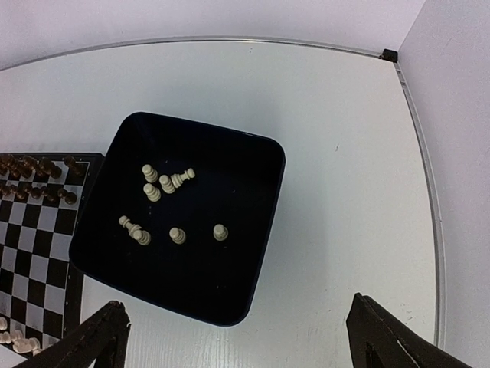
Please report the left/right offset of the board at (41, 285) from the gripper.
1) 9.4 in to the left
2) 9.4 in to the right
1)
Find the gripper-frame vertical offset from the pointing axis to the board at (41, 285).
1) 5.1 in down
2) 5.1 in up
1)
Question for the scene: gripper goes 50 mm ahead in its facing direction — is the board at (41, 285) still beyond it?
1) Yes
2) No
1)
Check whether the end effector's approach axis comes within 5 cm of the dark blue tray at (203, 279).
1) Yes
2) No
2)
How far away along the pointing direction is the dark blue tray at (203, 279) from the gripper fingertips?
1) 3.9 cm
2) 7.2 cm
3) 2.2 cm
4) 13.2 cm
4)
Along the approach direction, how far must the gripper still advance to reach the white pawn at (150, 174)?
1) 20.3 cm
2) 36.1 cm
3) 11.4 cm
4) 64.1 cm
1)
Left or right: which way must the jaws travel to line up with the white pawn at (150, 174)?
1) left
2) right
1)
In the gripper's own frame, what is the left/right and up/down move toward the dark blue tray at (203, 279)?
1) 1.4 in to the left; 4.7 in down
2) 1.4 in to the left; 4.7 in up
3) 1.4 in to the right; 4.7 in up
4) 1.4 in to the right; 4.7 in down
1)
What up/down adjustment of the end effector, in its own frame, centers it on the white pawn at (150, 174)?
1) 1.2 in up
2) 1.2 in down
2)
